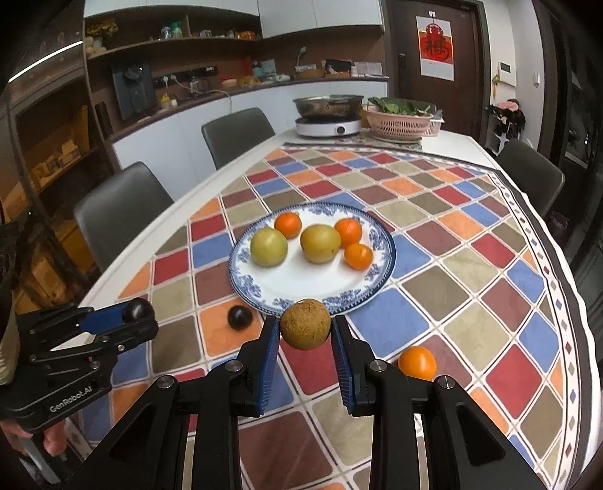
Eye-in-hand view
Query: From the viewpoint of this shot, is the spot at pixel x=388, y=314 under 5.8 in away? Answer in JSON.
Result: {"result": false}
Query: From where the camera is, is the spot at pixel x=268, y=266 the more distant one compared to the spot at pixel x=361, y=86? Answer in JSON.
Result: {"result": false}
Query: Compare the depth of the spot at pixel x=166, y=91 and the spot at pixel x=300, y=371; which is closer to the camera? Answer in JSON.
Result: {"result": "spot at pixel x=300, y=371"}
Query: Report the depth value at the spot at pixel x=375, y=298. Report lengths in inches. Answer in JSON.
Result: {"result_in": 9.7}
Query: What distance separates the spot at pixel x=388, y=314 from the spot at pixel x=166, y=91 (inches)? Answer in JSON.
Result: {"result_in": 68.3}
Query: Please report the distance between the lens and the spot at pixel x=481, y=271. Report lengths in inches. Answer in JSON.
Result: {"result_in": 9.8}
